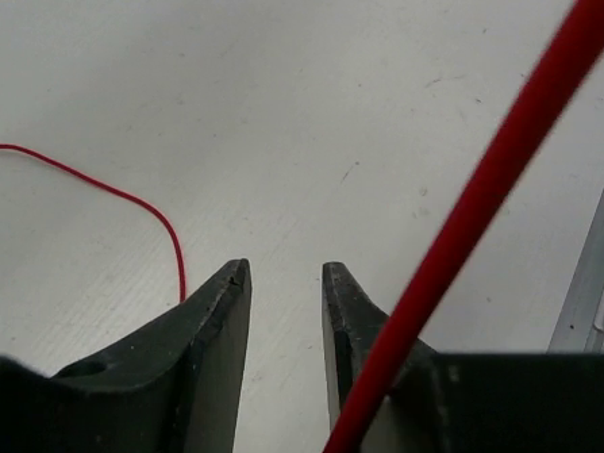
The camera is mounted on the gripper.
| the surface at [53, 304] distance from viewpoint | 29.4 cm |
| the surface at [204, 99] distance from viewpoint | 37.8 cm |
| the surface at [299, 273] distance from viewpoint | 31.6 cm |
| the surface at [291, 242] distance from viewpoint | 32.6 cm |
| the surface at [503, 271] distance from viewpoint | 32.8 cm |
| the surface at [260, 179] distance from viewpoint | 34.8 cm |
